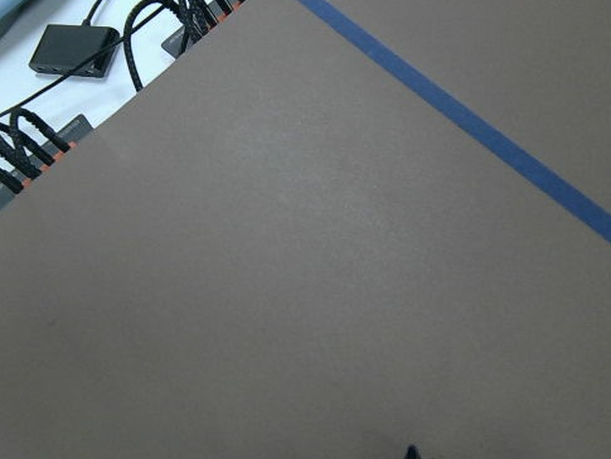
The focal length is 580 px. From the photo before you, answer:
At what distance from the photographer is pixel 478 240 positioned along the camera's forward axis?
25.8 cm

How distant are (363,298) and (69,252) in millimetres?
155

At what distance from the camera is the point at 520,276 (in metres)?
0.25

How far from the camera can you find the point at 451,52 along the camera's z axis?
29.8cm

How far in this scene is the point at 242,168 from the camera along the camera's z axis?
0.977 feet

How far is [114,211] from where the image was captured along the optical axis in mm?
304

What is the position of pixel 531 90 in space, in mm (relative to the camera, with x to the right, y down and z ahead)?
(107, -66, 280)

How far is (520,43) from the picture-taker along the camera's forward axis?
0.29 meters

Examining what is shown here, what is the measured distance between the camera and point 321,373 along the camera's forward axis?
0.25 m

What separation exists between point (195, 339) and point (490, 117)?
0.17 metres

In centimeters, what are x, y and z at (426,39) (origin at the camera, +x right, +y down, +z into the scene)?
(6.3, -9.8, 30.4)

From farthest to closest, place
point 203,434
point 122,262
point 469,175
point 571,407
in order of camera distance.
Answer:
point 122,262, point 469,175, point 203,434, point 571,407

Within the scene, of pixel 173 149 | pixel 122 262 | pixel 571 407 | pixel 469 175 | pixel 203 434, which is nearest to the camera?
pixel 571 407

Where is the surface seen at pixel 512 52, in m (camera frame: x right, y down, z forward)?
(0.102, -0.087, 0.290)

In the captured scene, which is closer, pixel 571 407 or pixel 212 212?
pixel 571 407

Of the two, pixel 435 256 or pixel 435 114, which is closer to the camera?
pixel 435 256

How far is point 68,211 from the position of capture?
310 millimetres

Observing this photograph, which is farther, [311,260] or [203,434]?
[311,260]

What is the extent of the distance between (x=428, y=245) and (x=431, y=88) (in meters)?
0.08

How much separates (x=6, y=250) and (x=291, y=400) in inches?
7.01

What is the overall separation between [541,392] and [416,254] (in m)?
0.07

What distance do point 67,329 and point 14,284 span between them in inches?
1.74

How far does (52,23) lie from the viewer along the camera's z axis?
526 mm
